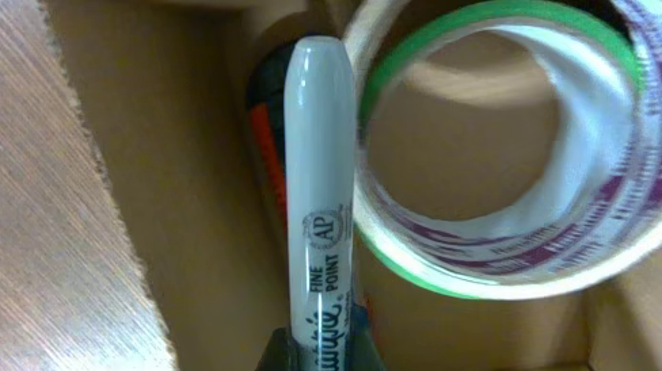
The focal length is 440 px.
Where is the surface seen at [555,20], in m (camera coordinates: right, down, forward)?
(0.060, -0.044, 0.118)

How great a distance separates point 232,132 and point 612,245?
0.126 m

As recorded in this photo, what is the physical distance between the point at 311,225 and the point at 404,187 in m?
0.113

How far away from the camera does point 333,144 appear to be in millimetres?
74

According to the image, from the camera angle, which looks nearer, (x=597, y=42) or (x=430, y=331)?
(x=597, y=42)

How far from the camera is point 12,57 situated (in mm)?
177

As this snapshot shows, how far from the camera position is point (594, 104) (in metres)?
0.147

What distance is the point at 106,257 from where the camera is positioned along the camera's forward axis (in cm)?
20.5

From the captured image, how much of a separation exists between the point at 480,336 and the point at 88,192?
0.192 metres

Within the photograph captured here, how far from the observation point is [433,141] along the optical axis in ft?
0.584

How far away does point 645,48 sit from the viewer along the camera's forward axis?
4.50 inches

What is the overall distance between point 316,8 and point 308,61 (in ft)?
0.340

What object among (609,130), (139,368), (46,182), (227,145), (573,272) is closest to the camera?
(573,272)

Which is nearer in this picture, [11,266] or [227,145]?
[227,145]

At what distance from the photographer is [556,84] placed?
0.548 feet

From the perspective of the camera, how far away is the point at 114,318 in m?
0.216

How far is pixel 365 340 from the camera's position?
8.4 cm

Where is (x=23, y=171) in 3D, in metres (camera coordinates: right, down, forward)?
(-0.138, -0.006, 0.193)

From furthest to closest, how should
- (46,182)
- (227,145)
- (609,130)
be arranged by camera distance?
(46,182), (227,145), (609,130)

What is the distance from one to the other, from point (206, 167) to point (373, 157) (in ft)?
0.235

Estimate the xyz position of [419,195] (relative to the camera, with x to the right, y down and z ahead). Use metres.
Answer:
(0.037, 0.004, 0.186)

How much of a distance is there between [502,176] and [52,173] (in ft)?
0.639
